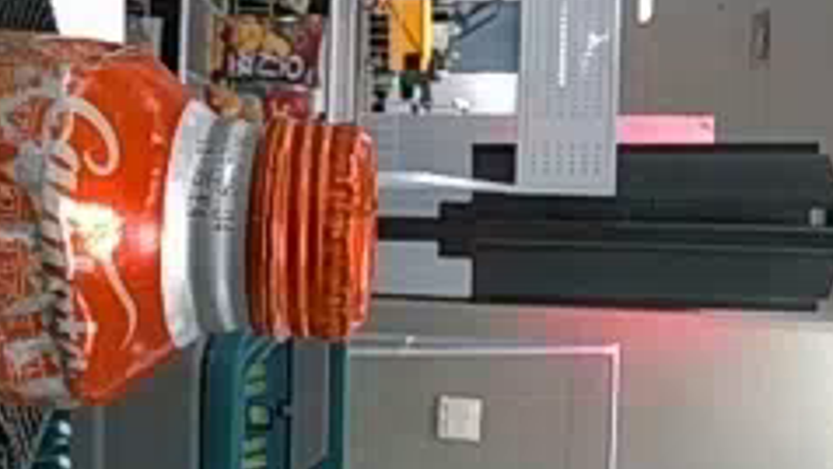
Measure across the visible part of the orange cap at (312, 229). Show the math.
True size ≈ 2.3 cm
Edge pixels: (250, 229), (372, 229)
Apparent size = 372 - 250 = 122 px
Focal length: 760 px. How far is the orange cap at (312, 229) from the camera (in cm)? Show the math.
Distance from the camera = focal length × true size / apparent size = 760 × 2.3 / 122 = 14.3 cm
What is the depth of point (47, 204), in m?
0.117
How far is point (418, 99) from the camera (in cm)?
851.0
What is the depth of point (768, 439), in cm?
214.7
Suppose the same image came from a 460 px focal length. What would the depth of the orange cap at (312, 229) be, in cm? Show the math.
Distance from the camera = focal length × true size / apparent size = 460 × 2.3 / 122 = 8.7 cm
